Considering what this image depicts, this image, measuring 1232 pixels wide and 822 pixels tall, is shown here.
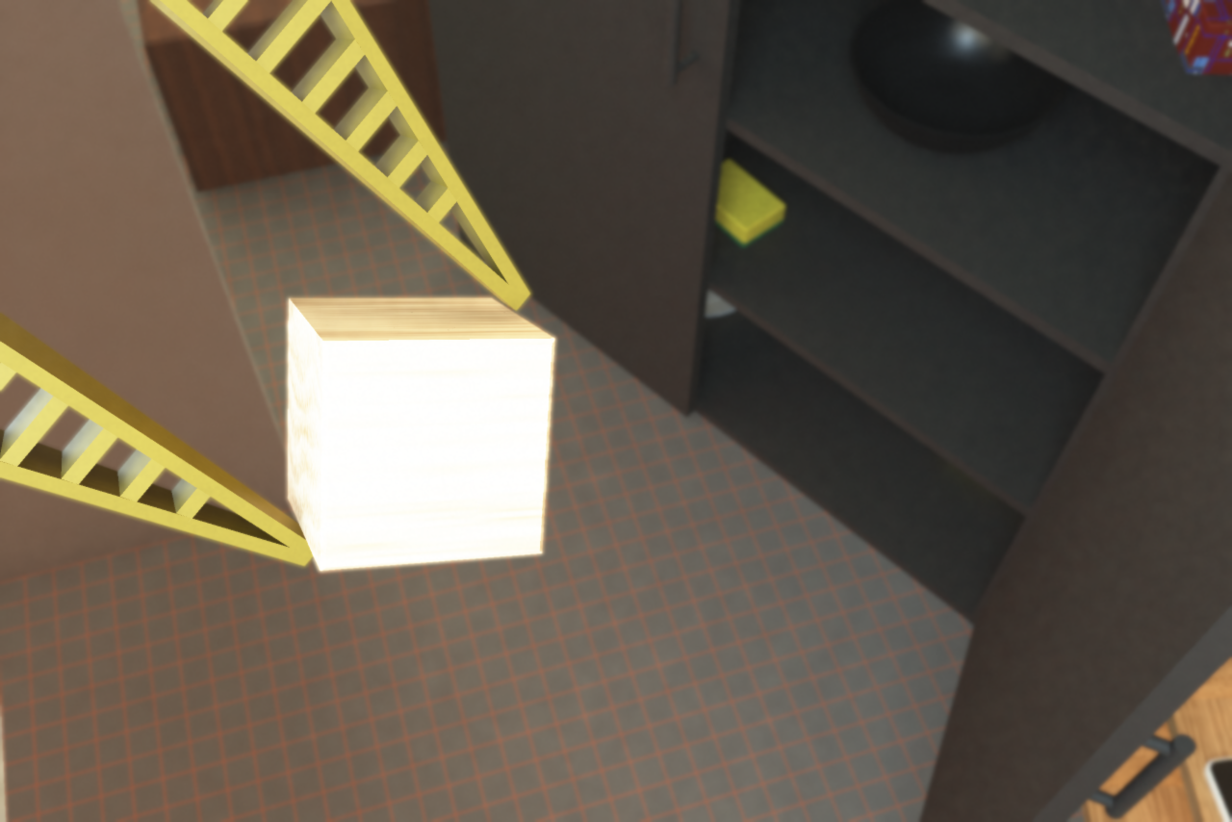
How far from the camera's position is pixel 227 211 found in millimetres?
1644

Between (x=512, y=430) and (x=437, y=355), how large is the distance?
1.7cm

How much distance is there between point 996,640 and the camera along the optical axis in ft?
3.64

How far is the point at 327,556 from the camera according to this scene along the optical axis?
19.4cm

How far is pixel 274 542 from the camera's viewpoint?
20.4 centimetres

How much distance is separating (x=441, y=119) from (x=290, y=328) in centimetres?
152.2

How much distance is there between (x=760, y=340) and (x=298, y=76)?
64.5cm

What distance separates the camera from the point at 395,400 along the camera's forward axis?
19.1cm

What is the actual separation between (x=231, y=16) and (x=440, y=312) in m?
0.06

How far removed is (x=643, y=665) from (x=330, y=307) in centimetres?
112.6

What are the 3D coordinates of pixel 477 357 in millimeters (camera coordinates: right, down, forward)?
(-21, -8, 194)

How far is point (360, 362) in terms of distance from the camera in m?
0.19

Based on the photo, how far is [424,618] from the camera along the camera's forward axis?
1.33 meters

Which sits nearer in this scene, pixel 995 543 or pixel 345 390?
pixel 345 390

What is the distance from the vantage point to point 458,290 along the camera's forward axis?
62.00 inches

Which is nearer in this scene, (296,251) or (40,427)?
(40,427)

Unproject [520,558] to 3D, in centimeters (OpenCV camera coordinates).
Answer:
(-10.2, 15.7, 136.7)

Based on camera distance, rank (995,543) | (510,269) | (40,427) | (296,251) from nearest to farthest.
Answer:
(40,427)
(510,269)
(995,543)
(296,251)

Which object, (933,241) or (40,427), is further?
(933,241)

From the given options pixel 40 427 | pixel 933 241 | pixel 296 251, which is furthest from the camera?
pixel 296 251

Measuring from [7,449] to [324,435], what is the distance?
0.04 metres

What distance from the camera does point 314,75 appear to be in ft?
0.63

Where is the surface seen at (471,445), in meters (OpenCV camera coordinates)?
(-0.022, 0.005, 0.197)
